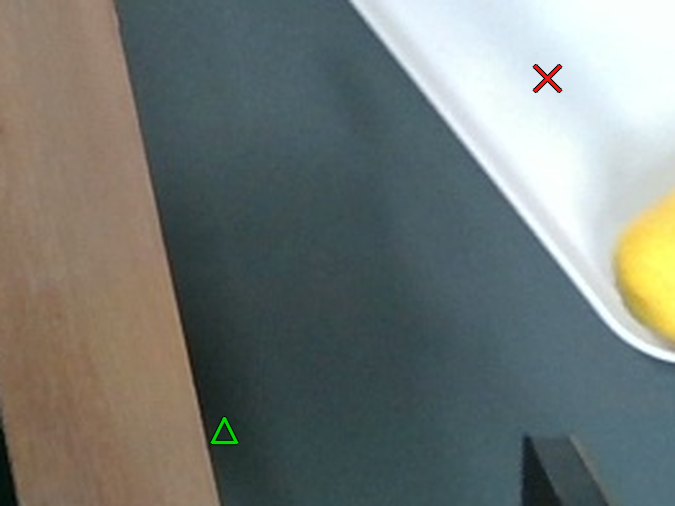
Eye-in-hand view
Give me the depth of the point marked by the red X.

Its depth is about 363 mm.

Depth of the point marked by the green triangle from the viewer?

455 mm.

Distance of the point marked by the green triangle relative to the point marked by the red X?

Estimated: 213 mm.

